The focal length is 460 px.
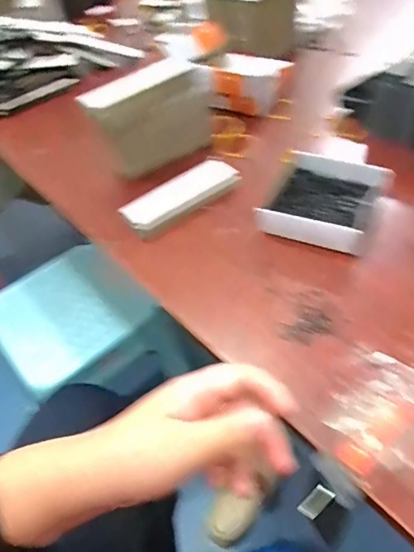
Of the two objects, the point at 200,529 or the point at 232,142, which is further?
the point at 200,529

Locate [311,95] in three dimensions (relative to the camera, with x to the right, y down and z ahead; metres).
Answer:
(0.147, -0.254, 0.642)

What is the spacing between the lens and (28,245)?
5.249ft

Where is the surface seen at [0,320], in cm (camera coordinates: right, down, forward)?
(-40.6, 8.8, 89.7)

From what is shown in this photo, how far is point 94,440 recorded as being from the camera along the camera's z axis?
0.932 ft

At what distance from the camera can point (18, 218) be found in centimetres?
146.6

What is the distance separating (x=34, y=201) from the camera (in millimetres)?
1420

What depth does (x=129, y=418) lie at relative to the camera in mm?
284

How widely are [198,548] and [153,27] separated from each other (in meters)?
1.003

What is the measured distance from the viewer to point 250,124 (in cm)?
61.2

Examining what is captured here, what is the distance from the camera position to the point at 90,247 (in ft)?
2.917

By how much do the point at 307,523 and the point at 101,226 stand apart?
0.769 meters

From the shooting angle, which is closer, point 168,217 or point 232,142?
point 168,217

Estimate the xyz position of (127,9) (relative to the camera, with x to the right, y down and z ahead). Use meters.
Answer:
(-0.167, -0.563, 0.953)

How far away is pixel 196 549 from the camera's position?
0.936 m

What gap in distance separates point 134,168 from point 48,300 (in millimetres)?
458

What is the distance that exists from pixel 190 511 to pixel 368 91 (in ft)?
2.756

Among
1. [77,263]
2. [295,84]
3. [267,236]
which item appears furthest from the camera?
[77,263]

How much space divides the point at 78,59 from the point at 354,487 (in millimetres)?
712

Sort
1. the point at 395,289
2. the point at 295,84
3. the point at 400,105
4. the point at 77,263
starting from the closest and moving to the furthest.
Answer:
1. the point at 395,289
2. the point at 400,105
3. the point at 295,84
4. the point at 77,263

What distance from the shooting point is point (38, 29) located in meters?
0.685

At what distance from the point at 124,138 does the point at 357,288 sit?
295 mm
